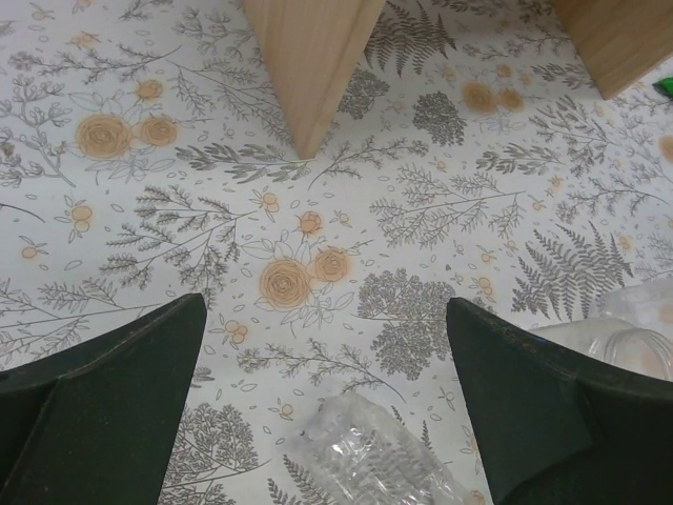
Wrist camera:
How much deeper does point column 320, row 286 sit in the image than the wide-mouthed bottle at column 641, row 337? 8.3 cm
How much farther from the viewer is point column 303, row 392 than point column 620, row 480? 23.9 cm
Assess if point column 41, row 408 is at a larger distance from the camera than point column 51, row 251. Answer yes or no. no
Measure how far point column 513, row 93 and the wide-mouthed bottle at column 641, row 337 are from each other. 30.3 cm
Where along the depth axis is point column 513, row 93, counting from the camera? 44.6 cm
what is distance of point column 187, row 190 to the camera 32.3 cm
